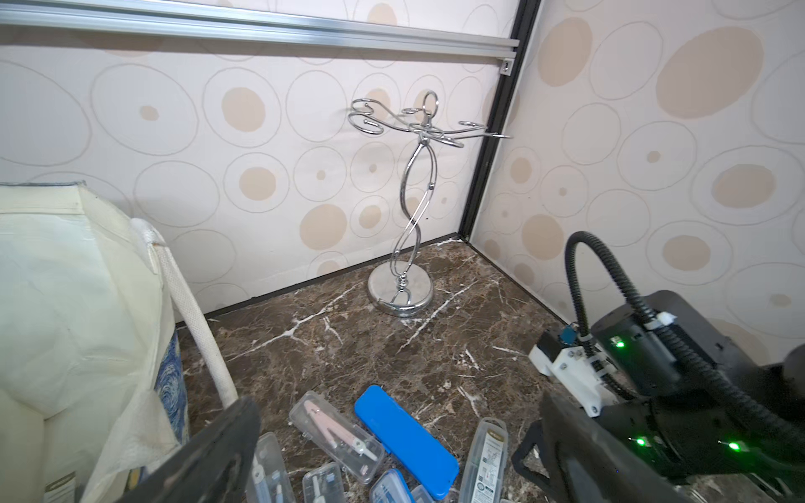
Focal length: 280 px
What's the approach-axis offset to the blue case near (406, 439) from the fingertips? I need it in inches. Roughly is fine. Looks like 7 in.
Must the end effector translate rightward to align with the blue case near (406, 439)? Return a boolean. true
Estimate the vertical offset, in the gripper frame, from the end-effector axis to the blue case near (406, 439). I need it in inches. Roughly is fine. The gripper's vertical error to the blue case near (406, 439), expressed in its own frame, is 12 in down.
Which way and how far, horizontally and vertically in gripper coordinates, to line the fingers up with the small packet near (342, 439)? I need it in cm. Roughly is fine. It's 8 cm to the left and 30 cm down.
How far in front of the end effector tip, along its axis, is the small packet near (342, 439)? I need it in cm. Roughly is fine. Around 17 cm to go.
